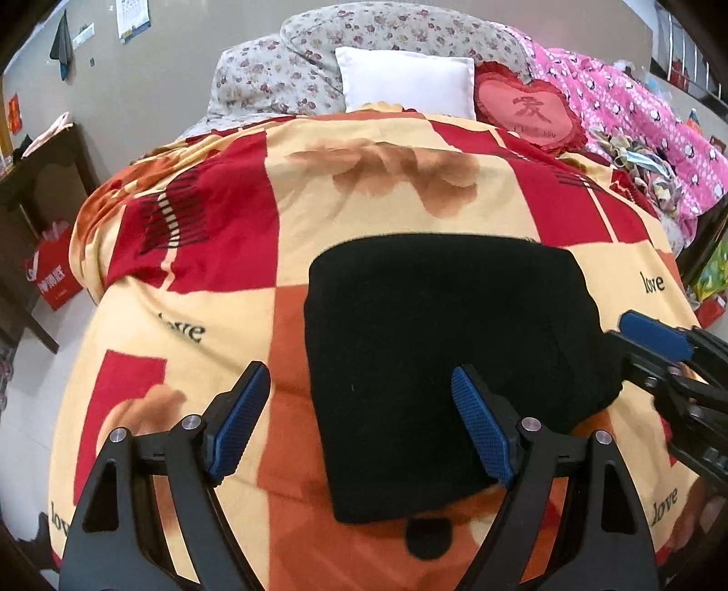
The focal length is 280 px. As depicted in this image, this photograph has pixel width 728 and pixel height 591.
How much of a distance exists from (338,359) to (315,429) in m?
0.06

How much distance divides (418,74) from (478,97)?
0.22 m

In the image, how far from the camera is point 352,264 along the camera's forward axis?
0.510ft

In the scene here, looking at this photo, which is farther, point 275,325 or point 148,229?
point 148,229

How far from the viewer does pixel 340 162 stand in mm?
245

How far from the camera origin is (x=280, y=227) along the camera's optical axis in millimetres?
252

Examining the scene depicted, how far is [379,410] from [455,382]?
3.5cm

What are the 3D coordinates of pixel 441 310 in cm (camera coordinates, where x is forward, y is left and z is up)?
(14.3, -4.2, -0.7)

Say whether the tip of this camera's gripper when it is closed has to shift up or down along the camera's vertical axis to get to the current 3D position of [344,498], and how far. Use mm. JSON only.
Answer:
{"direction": "down", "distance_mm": 54}

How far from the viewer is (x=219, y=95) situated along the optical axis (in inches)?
24.90

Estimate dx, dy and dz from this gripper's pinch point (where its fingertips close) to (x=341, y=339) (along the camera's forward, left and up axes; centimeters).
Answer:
(0.4, 0.9, 1.4)

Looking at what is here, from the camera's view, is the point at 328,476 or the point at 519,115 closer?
the point at 328,476

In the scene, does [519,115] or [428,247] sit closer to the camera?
[428,247]

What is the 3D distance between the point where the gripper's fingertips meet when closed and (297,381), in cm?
6.0

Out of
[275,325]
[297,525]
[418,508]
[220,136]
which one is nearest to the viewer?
[418,508]

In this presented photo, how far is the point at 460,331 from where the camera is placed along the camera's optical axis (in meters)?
0.14

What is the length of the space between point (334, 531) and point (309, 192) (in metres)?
0.27

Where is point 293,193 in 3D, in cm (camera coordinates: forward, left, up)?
(25.0, 6.4, 10.0)

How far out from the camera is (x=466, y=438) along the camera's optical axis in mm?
109

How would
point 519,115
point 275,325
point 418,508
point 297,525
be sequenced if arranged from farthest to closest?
point 519,115 → point 275,325 → point 297,525 → point 418,508

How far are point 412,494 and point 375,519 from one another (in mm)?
20

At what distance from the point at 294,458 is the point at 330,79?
0.88 metres

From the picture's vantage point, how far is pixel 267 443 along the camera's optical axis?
146 mm

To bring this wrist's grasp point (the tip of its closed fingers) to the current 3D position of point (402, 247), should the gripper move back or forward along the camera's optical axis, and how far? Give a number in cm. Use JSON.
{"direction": "forward", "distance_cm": 2.9}

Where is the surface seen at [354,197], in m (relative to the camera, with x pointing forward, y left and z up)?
(0.248, 0.006, 0.092)

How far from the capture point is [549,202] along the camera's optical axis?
0.24 metres

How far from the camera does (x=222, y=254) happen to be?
246 mm
